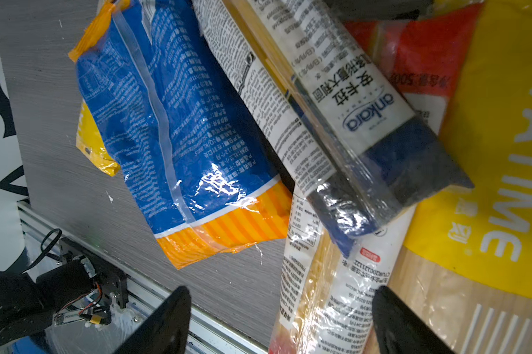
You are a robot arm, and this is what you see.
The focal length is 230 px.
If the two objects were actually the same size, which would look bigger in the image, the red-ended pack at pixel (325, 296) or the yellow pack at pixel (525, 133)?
The yellow pack.
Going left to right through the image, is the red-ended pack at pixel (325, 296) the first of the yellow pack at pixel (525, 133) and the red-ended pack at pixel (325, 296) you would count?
Yes.
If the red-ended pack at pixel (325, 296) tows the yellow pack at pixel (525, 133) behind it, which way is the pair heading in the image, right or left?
Left.
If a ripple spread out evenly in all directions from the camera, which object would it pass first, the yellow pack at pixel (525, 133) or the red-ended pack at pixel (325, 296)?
The yellow pack.
